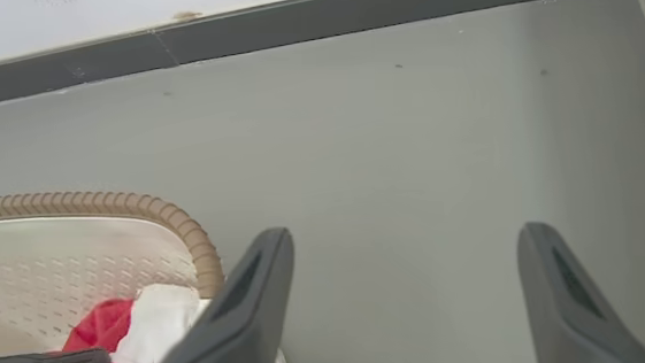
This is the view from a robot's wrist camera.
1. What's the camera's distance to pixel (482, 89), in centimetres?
44.3 centimetres.
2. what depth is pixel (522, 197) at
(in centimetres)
38.2 centimetres.
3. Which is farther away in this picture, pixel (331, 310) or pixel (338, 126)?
Pixel (338, 126).
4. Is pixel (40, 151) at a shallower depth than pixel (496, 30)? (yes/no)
No.
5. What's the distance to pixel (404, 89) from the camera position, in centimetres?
46.6 centimetres.
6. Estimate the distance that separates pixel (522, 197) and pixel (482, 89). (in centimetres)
10.2 centimetres.
